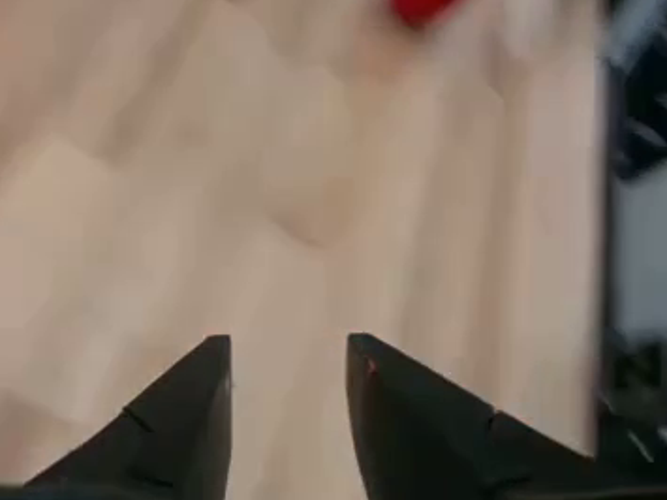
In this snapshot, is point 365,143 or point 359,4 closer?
point 365,143

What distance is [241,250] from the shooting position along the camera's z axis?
0.33m

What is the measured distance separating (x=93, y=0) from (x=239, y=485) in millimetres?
289

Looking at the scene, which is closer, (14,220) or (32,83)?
(14,220)

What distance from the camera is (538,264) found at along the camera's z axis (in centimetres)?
43.3

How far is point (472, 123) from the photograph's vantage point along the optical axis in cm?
46.2

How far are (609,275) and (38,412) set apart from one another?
38.7cm

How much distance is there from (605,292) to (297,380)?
0.25m

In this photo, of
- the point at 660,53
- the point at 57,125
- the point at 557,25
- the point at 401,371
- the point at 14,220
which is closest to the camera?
the point at 401,371

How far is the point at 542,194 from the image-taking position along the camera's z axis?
1.521ft

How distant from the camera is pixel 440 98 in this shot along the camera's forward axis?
45.8 centimetres

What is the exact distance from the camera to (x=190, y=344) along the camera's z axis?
0.971ft

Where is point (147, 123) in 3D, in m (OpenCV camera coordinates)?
(-0.106, -0.072, 0.334)

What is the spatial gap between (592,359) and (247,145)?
0.853 feet

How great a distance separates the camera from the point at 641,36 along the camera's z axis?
1.916 feet

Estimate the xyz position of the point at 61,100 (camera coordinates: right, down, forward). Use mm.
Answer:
(-149, -82, 314)

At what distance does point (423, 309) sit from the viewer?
372 millimetres

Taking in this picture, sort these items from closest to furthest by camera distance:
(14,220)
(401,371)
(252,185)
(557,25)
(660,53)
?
(401,371) < (14,220) < (252,185) < (557,25) < (660,53)

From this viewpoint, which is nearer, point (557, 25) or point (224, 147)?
point (224, 147)

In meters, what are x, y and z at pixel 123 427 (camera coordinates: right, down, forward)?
(-0.024, 0.020, 0.067)

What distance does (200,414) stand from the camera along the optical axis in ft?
0.23

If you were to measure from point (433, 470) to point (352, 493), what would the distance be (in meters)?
0.25

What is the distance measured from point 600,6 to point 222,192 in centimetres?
45.9
